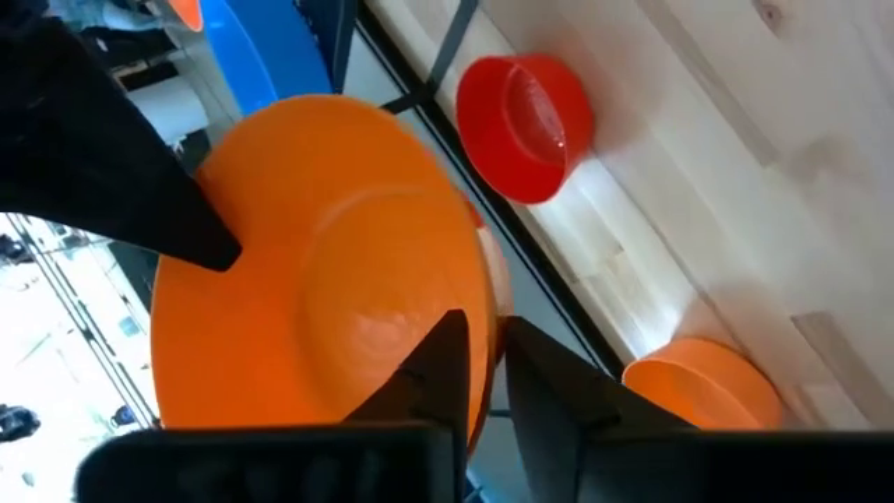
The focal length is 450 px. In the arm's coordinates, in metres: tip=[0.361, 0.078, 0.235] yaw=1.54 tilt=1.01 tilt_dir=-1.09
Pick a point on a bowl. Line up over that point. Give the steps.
Bowl: pixel (321, 266)
Spot straight below the gripper: (878, 90)
Error right in the image ≈ -0.067 m
Error up in the image ≈ -0.020 m
Image right, in the arm's axes = (cos(yaw), sin(yaw)) = (cos(1.54), sin(1.54)) = (0.031, 1.000)
Image up, in the arm's axes = (-sin(yaw), cos(yaw)) = (-1.000, 0.031)
Move = error right · image right + error up · image up = -0.067 · (0.031, 1.000) + (-0.020) · (-1.000, 0.031) = (0.018, -0.068) m
Target = tip + move = (0.361, 0.078) + (0.018, -0.068) = (0.379, 0.010) m
Length of the move = √(0.018² + (-0.068)²) = 0.070 m
Lined up before the move (within 0.02 m)? 0.070 ≥ 0.02, so no
